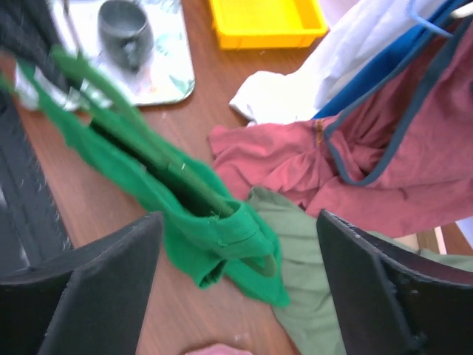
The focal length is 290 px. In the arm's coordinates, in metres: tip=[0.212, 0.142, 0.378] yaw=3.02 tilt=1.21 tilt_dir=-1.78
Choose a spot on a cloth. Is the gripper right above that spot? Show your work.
Cloth: pixel (309, 321)
Where the gripper would land: (215, 241)
Offset right in the picture ≈ 0.185 m
Offset up in the picture ≈ -0.097 m
Picture right, in the arm's axes = (cos(yaw), sin(yaw)) = (cos(3.02), sin(3.02)) = (-0.993, 0.121)
Picture up, in the arm's axes = (-sin(yaw), cos(yaw)) = (-0.121, -0.993)
Move = offset right · picture right + offset up · picture up = 0.185 · (-0.993, 0.121) + (-0.097) · (-0.121, -0.993) = (-0.172, 0.119) m
New position = tip + move = (0.212, 0.142) + (-0.172, 0.119) = (0.040, 0.261) m
Length of the move = √((-0.172)² + 0.119²) = 0.209 m
Lined up (within 0.02 m)? 0.209 ≥ 0.02, so no
